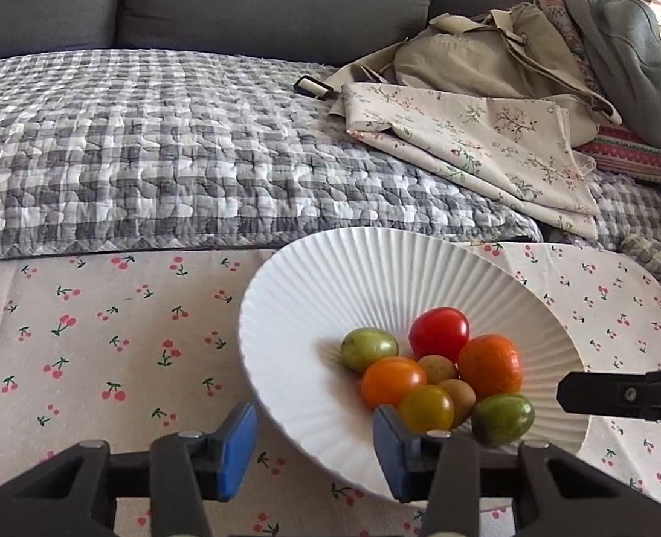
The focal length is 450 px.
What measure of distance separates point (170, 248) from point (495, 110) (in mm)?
453

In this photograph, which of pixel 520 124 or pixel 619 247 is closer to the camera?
pixel 619 247

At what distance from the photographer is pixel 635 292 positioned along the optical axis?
387 mm

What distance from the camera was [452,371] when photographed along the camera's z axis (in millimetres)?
242

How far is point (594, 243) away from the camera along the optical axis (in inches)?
17.84

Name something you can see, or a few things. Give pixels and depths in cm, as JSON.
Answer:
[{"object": "yellow-green tomato", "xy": [425, 409], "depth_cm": 20.5}, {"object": "cherry cloth", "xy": [20, 361], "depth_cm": 21.8}, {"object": "orange tomato", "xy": [392, 380], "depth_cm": 22.4}]

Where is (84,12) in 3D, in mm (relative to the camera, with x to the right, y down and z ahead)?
(-422, -461, 610)

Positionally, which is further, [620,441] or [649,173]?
[649,173]

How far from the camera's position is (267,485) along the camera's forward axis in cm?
19.7

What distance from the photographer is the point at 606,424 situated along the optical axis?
26.4cm

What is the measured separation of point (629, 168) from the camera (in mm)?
559

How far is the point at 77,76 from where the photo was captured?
49.6 cm

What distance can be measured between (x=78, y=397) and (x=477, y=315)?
10.20 inches

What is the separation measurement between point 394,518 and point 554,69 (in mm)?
662

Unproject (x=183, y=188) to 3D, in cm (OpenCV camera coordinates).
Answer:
(-11.0, -6.2, 32.4)

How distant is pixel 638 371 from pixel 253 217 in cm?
34.6

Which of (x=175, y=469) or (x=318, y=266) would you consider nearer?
(x=175, y=469)

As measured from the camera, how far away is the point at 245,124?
39.9 centimetres
